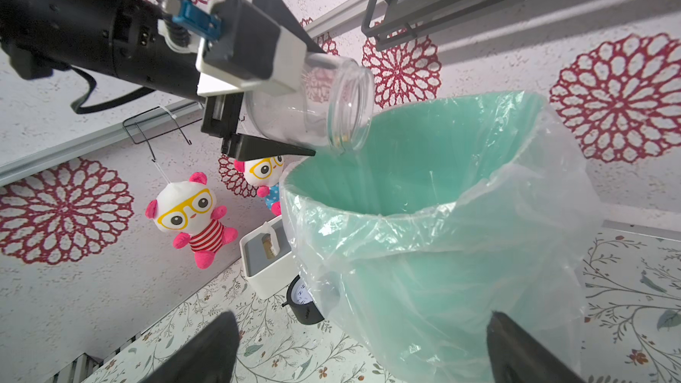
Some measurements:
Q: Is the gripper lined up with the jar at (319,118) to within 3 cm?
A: No
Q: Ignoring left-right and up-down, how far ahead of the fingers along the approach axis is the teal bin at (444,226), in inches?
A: About 1.7 in
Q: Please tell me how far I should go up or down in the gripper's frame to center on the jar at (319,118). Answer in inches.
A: 1.5 in up
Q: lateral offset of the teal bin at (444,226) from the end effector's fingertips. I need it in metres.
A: 0.039 m right
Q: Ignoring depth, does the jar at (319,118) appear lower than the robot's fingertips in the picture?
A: No
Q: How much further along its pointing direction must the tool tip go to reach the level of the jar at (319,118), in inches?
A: About 5.8 in
